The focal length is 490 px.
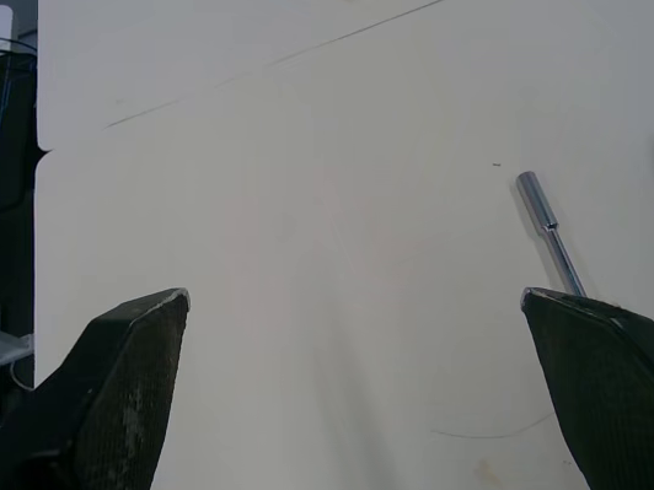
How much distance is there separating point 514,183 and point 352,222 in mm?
86

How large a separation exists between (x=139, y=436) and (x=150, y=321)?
0.060 feet

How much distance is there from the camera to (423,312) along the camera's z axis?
234mm

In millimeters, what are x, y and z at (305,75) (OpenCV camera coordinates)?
(-15, -113, 325)

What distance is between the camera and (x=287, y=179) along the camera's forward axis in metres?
0.288

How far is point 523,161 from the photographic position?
25.8cm

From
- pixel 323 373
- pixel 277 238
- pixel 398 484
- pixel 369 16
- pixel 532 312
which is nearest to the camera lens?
pixel 532 312

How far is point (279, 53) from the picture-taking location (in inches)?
13.39

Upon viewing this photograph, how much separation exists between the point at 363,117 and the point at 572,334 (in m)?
0.232

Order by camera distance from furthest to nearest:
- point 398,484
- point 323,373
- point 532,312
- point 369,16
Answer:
1. point 369,16
2. point 323,373
3. point 398,484
4. point 532,312

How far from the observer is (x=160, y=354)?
0.084 m

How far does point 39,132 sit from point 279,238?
226 mm

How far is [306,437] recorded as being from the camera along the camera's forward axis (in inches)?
8.63

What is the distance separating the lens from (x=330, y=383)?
8.98 inches

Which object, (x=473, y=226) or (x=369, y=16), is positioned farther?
(x=369, y=16)

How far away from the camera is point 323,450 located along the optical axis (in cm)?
21.5

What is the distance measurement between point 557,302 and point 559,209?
0.169m

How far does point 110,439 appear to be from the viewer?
62 millimetres

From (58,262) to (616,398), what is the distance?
311mm

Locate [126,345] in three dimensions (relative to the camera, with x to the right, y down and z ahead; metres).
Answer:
(-0.030, 0.015, 0.070)

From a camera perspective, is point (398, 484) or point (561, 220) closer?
point (398, 484)

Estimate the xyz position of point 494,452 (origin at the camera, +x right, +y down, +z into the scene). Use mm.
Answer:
(70, 87, 200)
